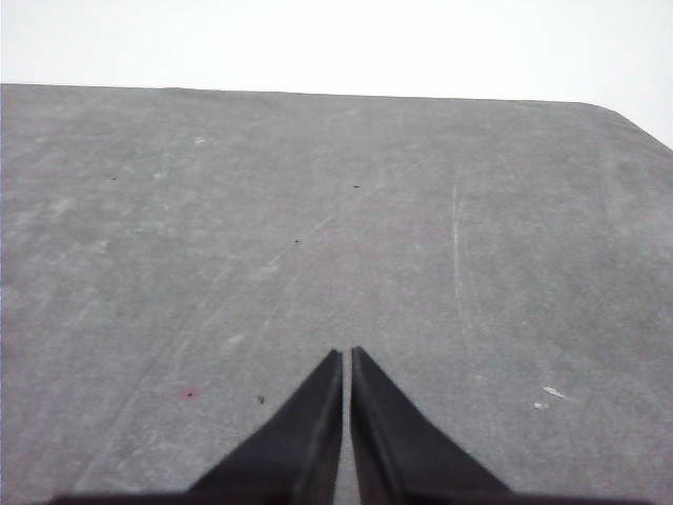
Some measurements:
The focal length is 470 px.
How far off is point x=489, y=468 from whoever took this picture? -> The depth is 22.1 centimetres.
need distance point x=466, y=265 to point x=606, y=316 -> Straight line: 9.6 centimetres.
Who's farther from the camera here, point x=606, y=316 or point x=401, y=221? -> Point x=401, y=221 is further.
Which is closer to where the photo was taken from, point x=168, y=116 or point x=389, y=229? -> Point x=389, y=229 is closest.
